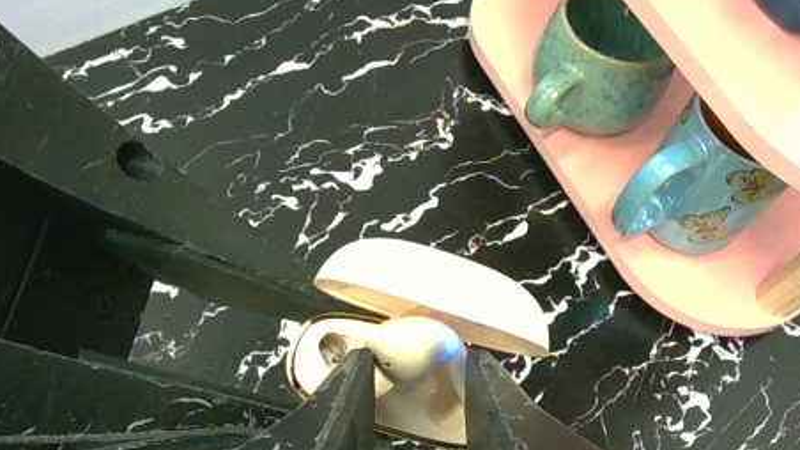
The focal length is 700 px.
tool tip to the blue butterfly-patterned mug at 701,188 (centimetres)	35.7
